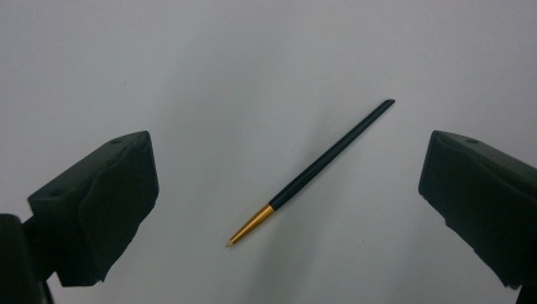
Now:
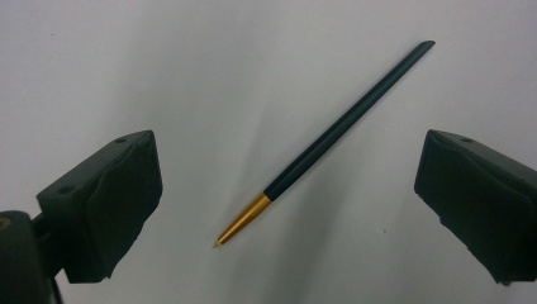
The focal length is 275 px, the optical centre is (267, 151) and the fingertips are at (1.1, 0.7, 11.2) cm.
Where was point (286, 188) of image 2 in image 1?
[287, 199]
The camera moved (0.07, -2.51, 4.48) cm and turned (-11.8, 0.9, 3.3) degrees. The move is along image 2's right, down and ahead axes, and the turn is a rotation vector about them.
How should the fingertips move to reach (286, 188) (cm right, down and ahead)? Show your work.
Match in image 1: (287, 199)
Lens distortion: small
Corrected for the turn = (287, 199) rotated by (11.8, -0.9, -3.3) degrees = (283, 141)
Parallax in y = 141 - 188 = -47 px
Pixels from centre = 141 - 151 = -10 px
Depth = (focal length * move down - pixels from centre * move ahead) / parallax = (275 * (-2.51) - (-10) * 4.48) / (-47) = (-690.25 - (-44.8)) / (-47) = -645.45 / (-47) = 13.7 cm
Right of the camera = (x - centre x) * depth / focal length = (286 - 267) * 13.7 / 275 = 0.9 cm
Down from the camera = (y - centre y) * depth / focal length = (188 - 151) * 13.7 / 275 = 1.8 cm
Offset = (right, down, depth) - fingertips = (0.9, 1.8, 13.7) - (1.1, 0.7, 11.2) = (-0.2, 1.1, 2.5) cm
Between the fingers? no
